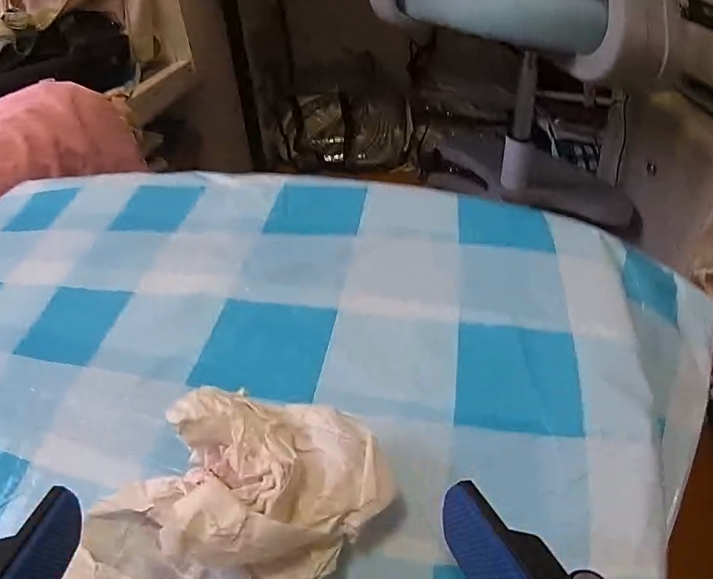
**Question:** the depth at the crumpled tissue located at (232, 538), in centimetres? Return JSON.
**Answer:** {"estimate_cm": 12.1}

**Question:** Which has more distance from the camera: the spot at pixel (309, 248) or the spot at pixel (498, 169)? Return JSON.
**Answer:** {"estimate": "spot at pixel (498, 169)"}

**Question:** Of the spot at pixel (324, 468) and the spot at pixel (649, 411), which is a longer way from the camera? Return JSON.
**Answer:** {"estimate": "spot at pixel (649, 411)"}

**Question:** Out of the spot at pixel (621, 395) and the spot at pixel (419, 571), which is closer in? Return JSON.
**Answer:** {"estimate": "spot at pixel (419, 571)"}

